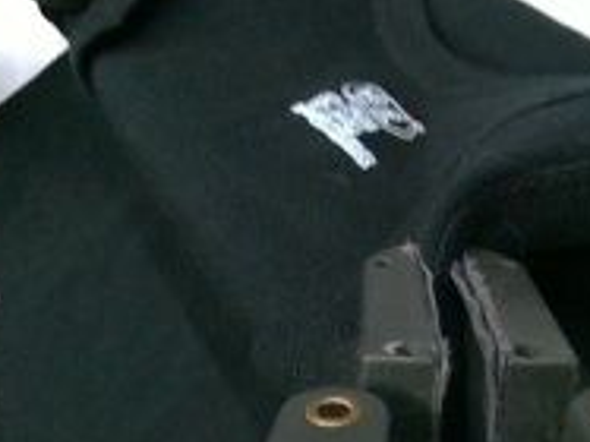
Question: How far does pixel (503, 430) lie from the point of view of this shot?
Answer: 7.4cm.

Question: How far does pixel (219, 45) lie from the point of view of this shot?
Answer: 19.8cm.

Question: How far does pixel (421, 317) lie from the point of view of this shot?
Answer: 8.2cm.

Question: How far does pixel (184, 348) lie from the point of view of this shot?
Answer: 20.4cm.

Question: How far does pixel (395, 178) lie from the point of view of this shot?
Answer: 15.6cm.

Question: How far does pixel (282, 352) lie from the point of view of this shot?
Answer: 11.7cm.

